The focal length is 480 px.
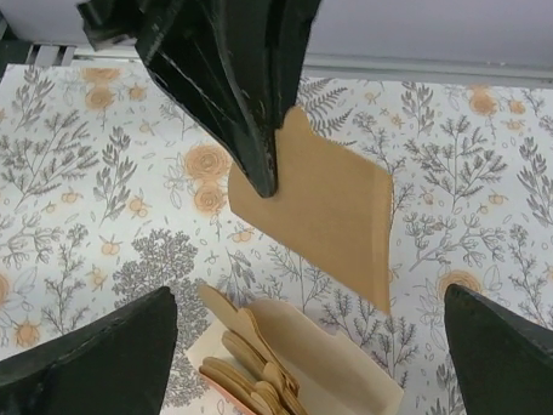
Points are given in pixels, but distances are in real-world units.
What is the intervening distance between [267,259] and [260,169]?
0.218 m

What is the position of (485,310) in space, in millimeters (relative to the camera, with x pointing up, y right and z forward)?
(-25, 52, 112)

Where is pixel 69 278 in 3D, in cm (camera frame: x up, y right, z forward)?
(-6.1, -17.6, 41.5)

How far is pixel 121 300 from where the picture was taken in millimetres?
405

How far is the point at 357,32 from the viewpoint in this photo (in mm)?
575

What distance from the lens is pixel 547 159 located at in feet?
1.546

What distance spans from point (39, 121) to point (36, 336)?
22.4cm

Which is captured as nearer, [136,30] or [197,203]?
[136,30]

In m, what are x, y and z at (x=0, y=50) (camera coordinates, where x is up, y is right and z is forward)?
(0.177, -0.311, 0.572)

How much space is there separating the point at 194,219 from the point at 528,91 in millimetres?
390

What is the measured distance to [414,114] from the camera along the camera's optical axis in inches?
19.78

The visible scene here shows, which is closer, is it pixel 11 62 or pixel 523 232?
pixel 523 232

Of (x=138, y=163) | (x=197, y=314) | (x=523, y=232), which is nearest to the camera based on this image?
(x=197, y=314)

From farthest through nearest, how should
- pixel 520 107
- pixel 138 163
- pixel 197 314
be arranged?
1. pixel 520 107
2. pixel 138 163
3. pixel 197 314

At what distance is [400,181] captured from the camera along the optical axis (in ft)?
1.509

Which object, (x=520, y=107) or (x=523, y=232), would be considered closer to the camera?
(x=523, y=232)

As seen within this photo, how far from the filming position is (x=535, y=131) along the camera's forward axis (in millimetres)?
490

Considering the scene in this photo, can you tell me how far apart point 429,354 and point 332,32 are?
0.391 m

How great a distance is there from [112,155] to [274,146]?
1.034ft

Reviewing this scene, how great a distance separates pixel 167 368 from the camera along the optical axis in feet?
0.456

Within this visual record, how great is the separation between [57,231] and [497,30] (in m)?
0.527

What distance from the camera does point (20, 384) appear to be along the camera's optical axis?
0.252 feet

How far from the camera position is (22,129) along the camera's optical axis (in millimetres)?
497
